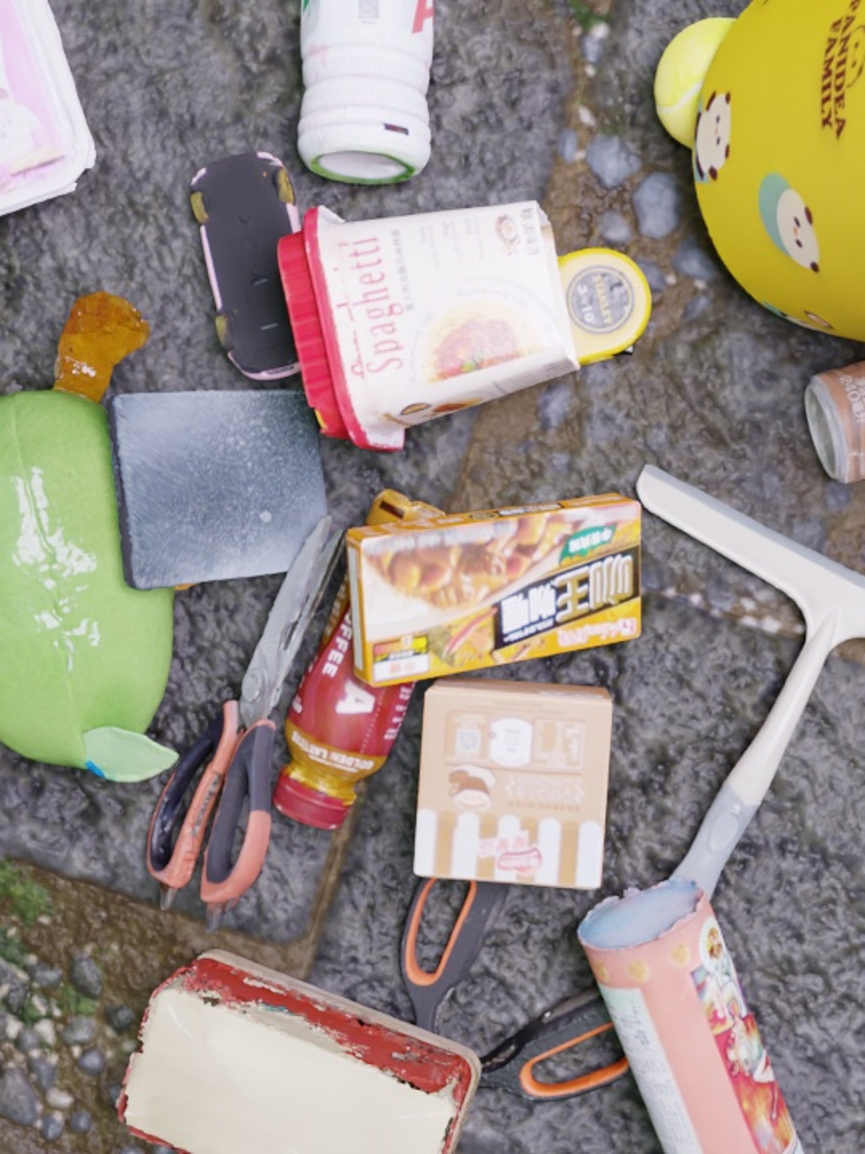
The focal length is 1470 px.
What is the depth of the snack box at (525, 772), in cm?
75.4
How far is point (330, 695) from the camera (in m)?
0.736
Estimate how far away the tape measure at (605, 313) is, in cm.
76.8
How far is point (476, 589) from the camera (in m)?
0.725
